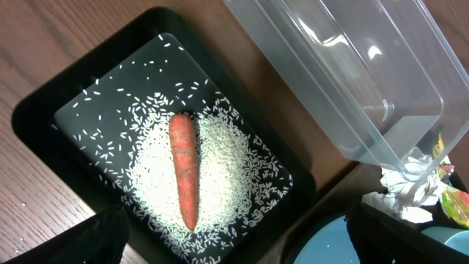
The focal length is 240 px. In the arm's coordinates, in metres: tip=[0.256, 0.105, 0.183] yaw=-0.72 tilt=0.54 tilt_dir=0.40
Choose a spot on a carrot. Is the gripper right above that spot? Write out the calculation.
Carrot: at (181, 127)
Where the gripper would land: (195, 166)
Gap right in the image ≈ -0.017 m
Gap up in the image ≈ 0.042 m
Image right, in the arm's axes = (cos(yaw), sin(yaw)) = (cos(-0.72), sin(-0.72)) = (0.752, -0.659)
Image up, in the arm's axes = (-sin(yaw), cos(yaw)) = (0.659, 0.752)
Move = gap right × image right + gap up × image up = -0.017 × (0.752, -0.659) + 0.042 × (0.659, 0.752) = (0.015, 0.043) m
Goal = tip + move = (0.256, 0.105) + (0.015, 0.043) = (0.271, 0.148) m
Length of the move = √(0.015² + 0.043²) = 0.046 m
Lined up (within 0.02 m)? 0.046 ≥ 0.02, so no
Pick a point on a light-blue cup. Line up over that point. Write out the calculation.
Light-blue cup: at (451, 237)
Where the gripper would land: (195, 166)
Gap right in the image ≈ 0.329 m
Gap up in the image ≈ -0.096 m
Image right, in the arm's axes = (cos(yaw), sin(yaw)) = (cos(-0.72), sin(-0.72)) = (0.752, -0.659)
Image up, in the arm's axes = (-sin(yaw), cos(yaw)) = (0.659, 0.752)
Move = gap right × image right + gap up × image up = 0.329 × (0.752, -0.659) + (-0.096) × (0.659, 0.752) = (0.184, -0.289) m
Goal = tip + move = (0.256, 0.105) + (0.184, -0.289) = (0.440, -0.184) m
Length of the move = √(0.184² + (-0.289)²) = 0.343 m
Lined up before moving (within 0.02 m)? 0.343 ≥ 0.02, so no
